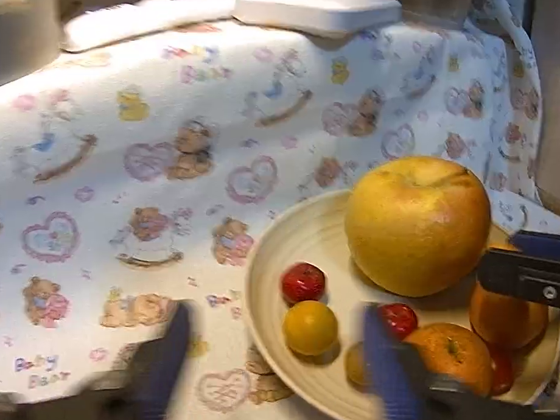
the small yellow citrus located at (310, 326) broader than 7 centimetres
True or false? false
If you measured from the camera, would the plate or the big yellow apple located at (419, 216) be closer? the big yellow apple
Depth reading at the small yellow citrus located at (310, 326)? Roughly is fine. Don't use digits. eighteen centimetres
